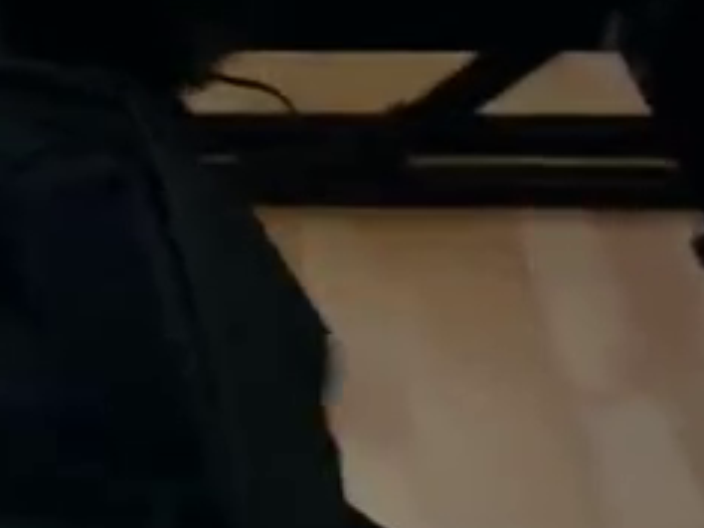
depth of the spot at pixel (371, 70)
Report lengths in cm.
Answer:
76 centimeters
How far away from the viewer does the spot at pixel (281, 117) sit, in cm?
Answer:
66 centimeters
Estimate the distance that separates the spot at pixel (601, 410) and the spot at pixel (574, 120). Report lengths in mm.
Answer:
246 millimeters
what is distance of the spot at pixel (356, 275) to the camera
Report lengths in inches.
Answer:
23 inches
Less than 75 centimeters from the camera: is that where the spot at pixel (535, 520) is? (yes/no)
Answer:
Yes
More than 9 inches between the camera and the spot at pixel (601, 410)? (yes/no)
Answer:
Yes
